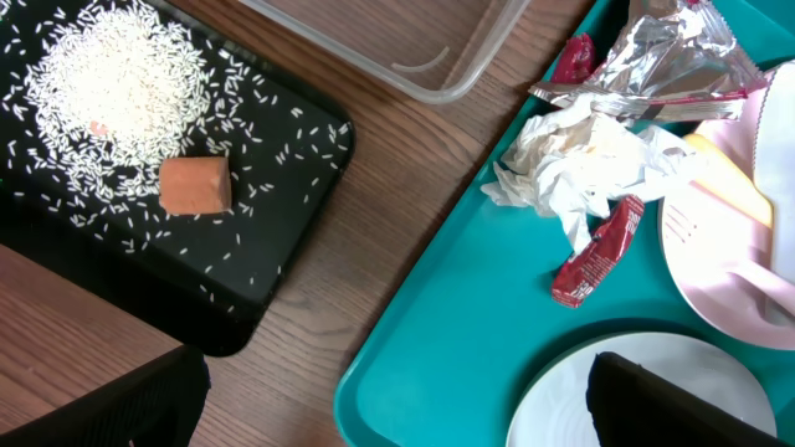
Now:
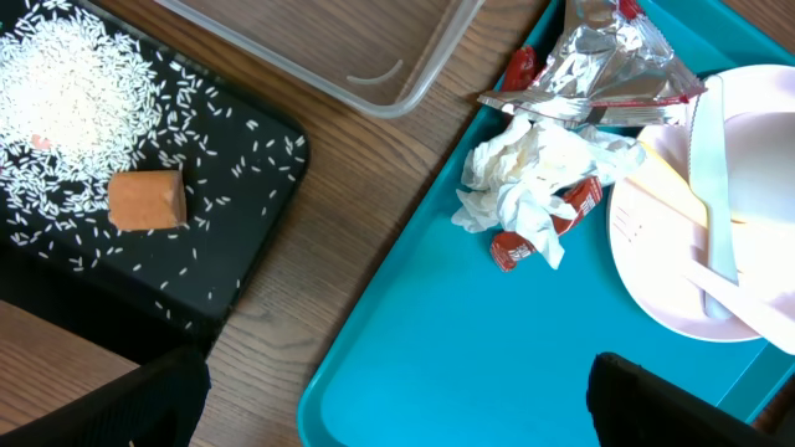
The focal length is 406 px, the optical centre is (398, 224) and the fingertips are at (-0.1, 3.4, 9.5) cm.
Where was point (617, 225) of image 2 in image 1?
[670, 225]
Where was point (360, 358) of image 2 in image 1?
[397, 348]
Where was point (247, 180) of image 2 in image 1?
[291, 168]
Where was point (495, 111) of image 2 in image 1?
[544, 102]
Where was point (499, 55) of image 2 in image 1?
[550, 41]
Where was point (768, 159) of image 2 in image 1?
out of view
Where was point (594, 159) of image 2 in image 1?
[645, 164]
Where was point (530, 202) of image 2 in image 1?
[570, 182]
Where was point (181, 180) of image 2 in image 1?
[227, 167]
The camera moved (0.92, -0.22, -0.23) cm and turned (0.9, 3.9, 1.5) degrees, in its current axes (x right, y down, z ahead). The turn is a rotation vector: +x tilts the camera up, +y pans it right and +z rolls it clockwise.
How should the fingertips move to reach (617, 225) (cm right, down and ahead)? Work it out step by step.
In image 1: (670, 225)
Lens distortion: small
Corrected for the turn = (670, 225) rotated by (-0.9, -3.9, -1.5) degrees = (632, 225)
Parallax in x = 632 - 617 = 15 px
Pixels from centre = 632 - 398 = 234 px
Depth = (focal length * move right - pixels from centre * move ahead) / parallax = (406 * 0.92 - 234 * (-0.23)) / 15 = (373.52 - (-53.82)) / 15 = 427.34 / 15 = 28.5 cm
Right of the camera = (x - centre x) * depth / focal length = (617 - 398) * 28.5 / 406 = 15.4 cm
Down from the camera = (y - centre y) * depth / focal length = (225 - 224) * 28.5 / 406 = 0.1 cm
Offset = (right, down, depth) - fingertips = (15.4, 0.1, 28.5) - (-0.1, 3.4, 9.5) = (15.5, -3.3, 19.0) cm
Between the fingers? no
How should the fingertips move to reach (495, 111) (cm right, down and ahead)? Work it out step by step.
In image 1: (544, 102)
Lens distortion: small
Corrected for the turn = (544, 102) rotated by (-0.9, -3.9, -1.5) degrees = (510, 108)
Parallax in x = 510 - 495 = 15 px
Pixels from centre = 510 - 398 = 112 px
Depth = (focal length * move right - pixels from centre * move ahead) / parallax = (406 * 0.92 - 112 * (-0.23)) / 15 = (373.52 - (-25.76)) / 15 = 399.28 / 15 = 26.6 cm
Right of the camera = (x - centre x) * depth / focal length = (495 - 398) * 26.6 / 406 = 6.4 cm
Down from the camera = (y - centre y) * depth / focal length = (111 - 224) * 26.6 / 406 = -7.4 cm
Offset = (right, down, depth) - fingertips = (6.4, -7.4, 26.6) - (-0.1, 3.4, 9.5) = (6.5, -10.8, 17.1) cm
Between the fingers? no
